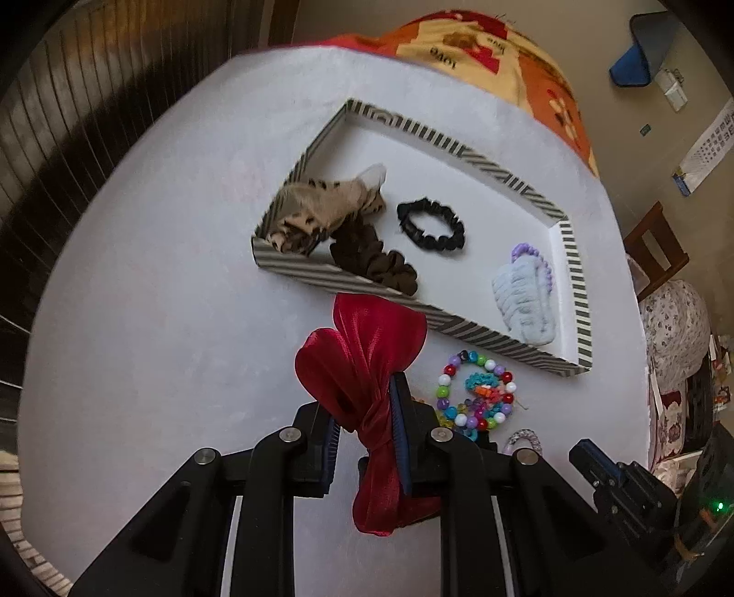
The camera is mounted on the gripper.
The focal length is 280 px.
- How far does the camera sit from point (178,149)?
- Point (178,149) sits about 0.208m away.
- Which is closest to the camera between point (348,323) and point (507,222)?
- Point (348,323).
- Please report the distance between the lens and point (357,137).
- It's roughly 0.278m from the lens.
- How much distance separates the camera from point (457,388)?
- The camera is 0.207m from point (457,388).
